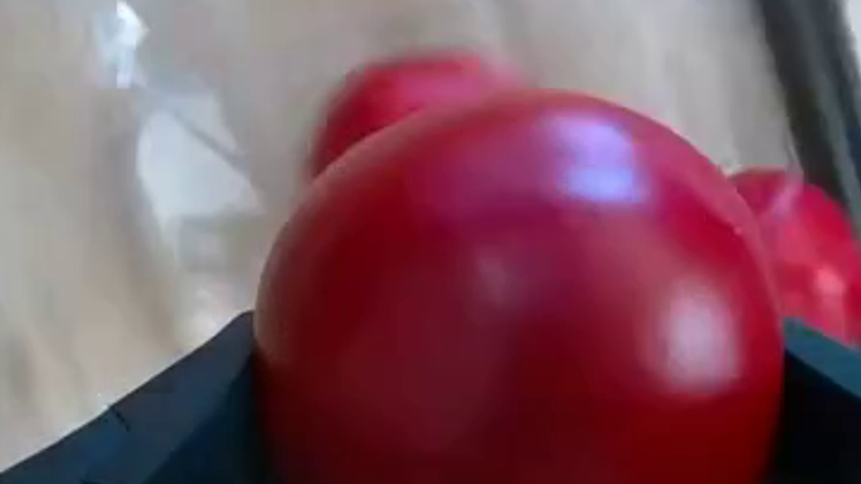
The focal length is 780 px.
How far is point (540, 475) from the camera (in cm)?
7.6
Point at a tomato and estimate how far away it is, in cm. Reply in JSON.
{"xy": [518, 320], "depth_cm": 7.5}
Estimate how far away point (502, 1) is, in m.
0.266
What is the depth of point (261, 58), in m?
0.250
